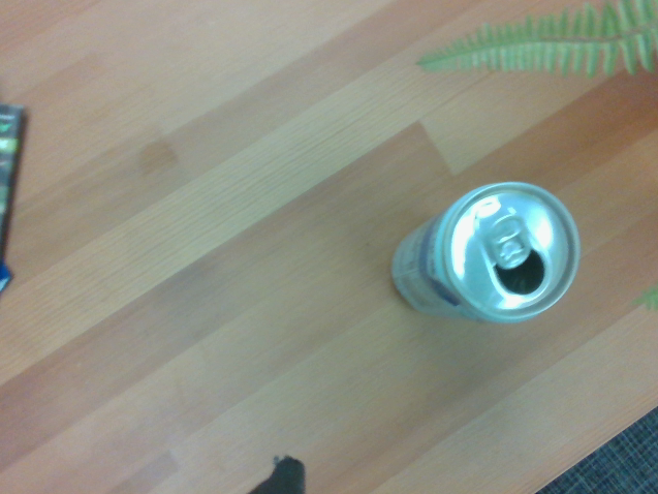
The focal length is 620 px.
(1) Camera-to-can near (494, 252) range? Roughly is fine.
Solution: The depth is 242 millimeters.
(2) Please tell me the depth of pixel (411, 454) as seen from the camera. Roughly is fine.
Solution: Roughly 361 millimeters.
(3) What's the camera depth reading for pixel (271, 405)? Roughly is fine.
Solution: It's about 359 millimeters away.
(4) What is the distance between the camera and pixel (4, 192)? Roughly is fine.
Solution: 358 millimeters from the camera.
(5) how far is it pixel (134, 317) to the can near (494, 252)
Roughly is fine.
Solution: About 214 millimeters, straight-line.
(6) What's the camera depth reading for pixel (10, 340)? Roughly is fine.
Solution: About 356 millimeters from the camera.
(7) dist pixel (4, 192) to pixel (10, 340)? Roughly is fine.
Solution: Around 83 millimeters, point to point.
